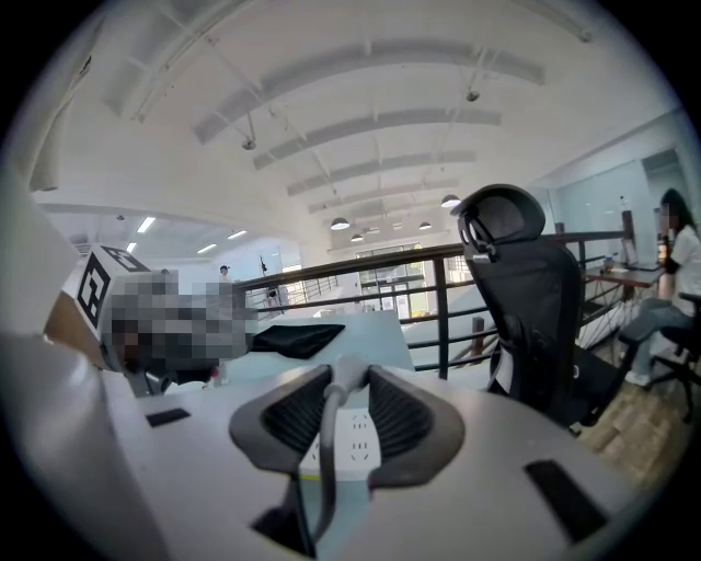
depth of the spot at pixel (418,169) 400.5 centimetres
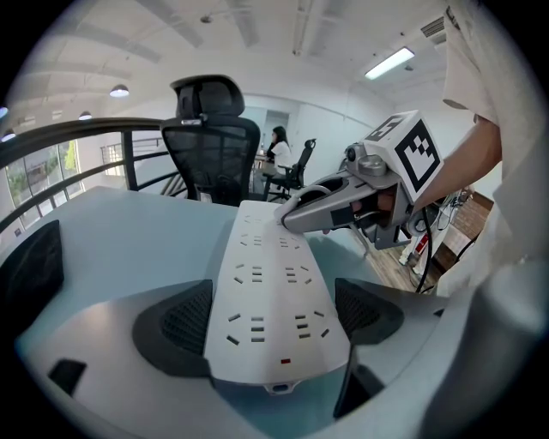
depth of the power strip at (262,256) 11.2 centimetres
